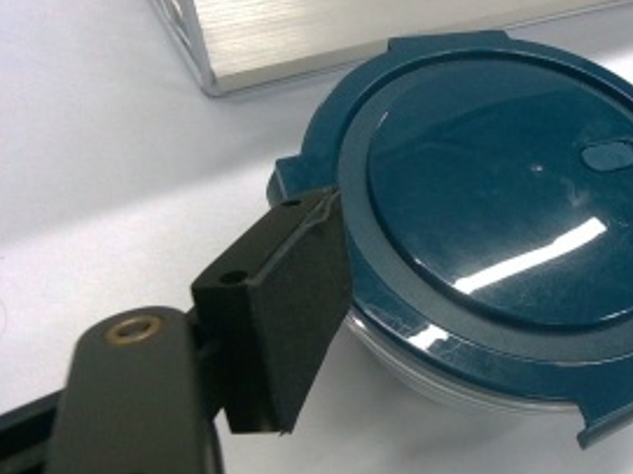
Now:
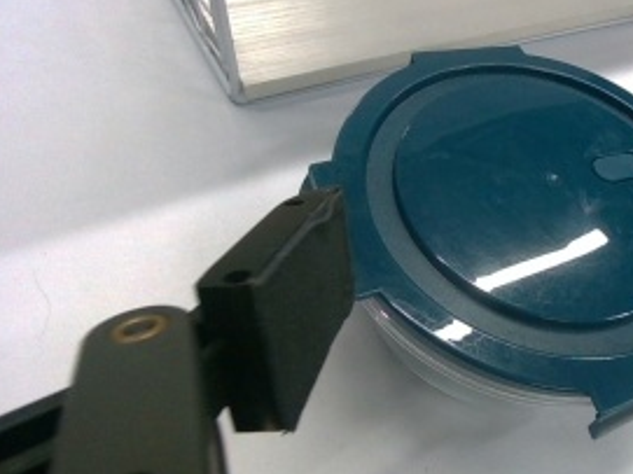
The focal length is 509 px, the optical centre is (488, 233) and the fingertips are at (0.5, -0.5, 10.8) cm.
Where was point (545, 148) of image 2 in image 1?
[530, 137]
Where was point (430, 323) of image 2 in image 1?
[405, 329]
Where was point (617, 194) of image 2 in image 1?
[607, 186]
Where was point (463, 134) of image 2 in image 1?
[443, 124]
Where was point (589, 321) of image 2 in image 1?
[578, 322]
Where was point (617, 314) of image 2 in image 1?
[608, 314]
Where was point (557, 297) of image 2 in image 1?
[542, 298]
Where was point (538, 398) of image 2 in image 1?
[521, 407]
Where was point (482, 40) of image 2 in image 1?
[466, 26]
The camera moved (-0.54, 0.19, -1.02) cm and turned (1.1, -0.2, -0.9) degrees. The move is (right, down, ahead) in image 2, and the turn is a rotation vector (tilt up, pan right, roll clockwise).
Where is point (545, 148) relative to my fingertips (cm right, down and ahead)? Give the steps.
Match in image 1: (530, 137)
Lens distortion: small
Without the rotation = (530, 137) rotated by (-1.1, 0.2, 0.9) degrees = (533, 148)
Disparity in x = 533 - 545 = -12 px
Pixels from centre = 533 - 488 = 45 px
Depth = (focal length × move right - pixels from centre × move ahead) / disparity = (509 × (-0.54) - 45 × (-1.02)) / (-12) = (-274.86 - (-45.9)) / (-12) = -228.96 / (-12) = 19.1 cm
Right of the camera = (x - centre x) × depth / focal length = (545 - 488) × 19.1 / 509 = 2.1 cm
Down from the camera = (y - centre y) × depth / focal length = (148 - 233) × 19.1 / 509 = -3.2 cm
Offset = (right, down, depth) - fingertips = (2.1, -3.2, 19.1) - (0.5, -0.5, 10.8) = (1.6, -2.7, 8.3) cm
Between the fingers? no
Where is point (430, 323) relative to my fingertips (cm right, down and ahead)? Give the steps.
Match in image 1: (405, 329)
Lens distortion: small
Without the rotation = (405, 329) rotated by (-1.1, 0.2, 0.9) degrees = (405, 338)
Disparity in x = 405 - 430 = -25 px
Pixels from centre = 405 - 488 = -83 px
Depth = (focal length × move right - pixels from centre × move ahead) / disparity = (509 × (-0.54) - (-83) × (-1.02)) / (-25) = (-274.86 - 84.66) / (-25) = -359.52 / (-25) = 14.4 cm
Right of the camera = (x - centre x) × depth / focal length = (430 - 488) × 14.4 / 509 = -1.6 cm
Down from the camera = (y - centre y) × depth / focal length = (323 - 233) × 14.4 / 509 = 2.5 cm
Offset = (right, down, depth) - fingertips = (-1.6, 2.5, 14.4) - (0.5, -0.5, 10.8) = (-2.1, 3.0, 3.6) cm
Between the fingers? no
